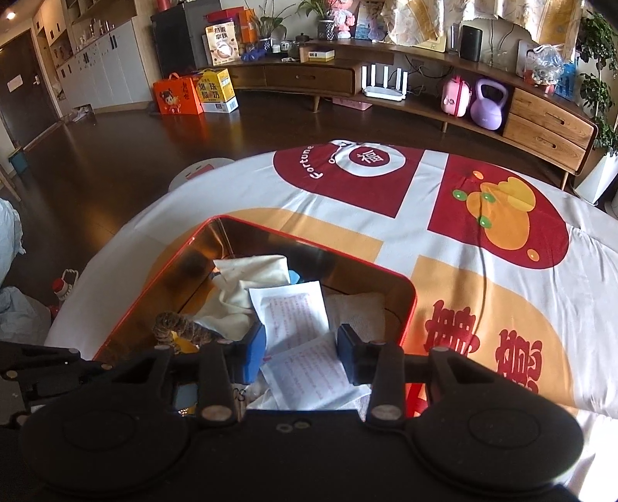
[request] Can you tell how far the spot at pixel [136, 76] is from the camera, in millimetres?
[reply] 1918 millimeters
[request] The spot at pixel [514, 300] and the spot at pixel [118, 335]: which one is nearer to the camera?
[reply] the spot at pixel [118, 335]
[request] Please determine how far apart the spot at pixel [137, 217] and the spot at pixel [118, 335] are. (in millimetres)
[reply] 233 millimeters
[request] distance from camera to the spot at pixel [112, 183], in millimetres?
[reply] 1415 millimeters
